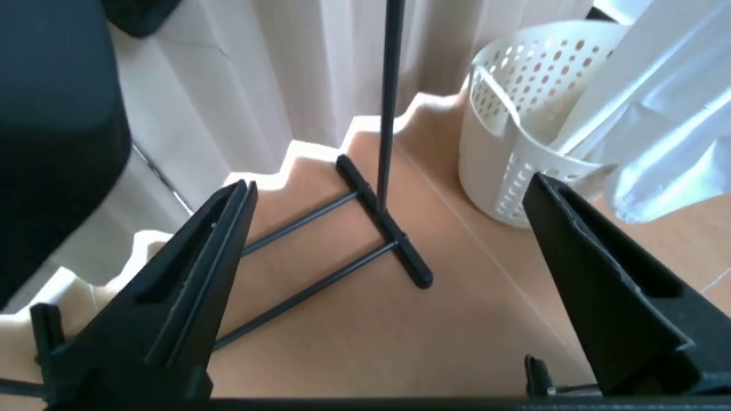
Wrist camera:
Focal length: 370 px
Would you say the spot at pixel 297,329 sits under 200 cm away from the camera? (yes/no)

Yes

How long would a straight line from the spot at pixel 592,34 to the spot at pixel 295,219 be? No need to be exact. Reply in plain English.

The distance from the spot at pixel 592,34 to the spot at pixel 295,219 is 80 cm.

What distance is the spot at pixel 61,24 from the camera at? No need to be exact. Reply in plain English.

The spot at pixel 61,24 is at a depth of 27 cm.

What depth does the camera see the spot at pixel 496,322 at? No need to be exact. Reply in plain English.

Seen from the camera, the spot at pixel 496,322 lies at a depth of 81 cm.

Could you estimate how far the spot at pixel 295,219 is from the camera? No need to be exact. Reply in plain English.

The range from the camera to the spot at pixel 295,219 is 95 cm.

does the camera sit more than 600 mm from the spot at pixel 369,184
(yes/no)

Yes

